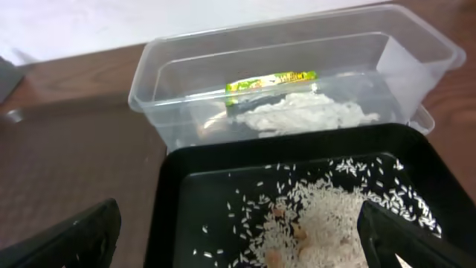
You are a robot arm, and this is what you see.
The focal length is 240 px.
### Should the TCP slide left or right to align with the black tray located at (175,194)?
left

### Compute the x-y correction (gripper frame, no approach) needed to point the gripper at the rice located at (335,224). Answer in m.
right: 0.093 meters; down: 0.102 meters

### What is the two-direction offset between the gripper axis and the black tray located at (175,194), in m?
left: 0.068 meters; down: 0.102 meters

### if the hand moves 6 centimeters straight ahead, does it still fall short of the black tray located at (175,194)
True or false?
true

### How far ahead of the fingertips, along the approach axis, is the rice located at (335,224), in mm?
100 millimeters

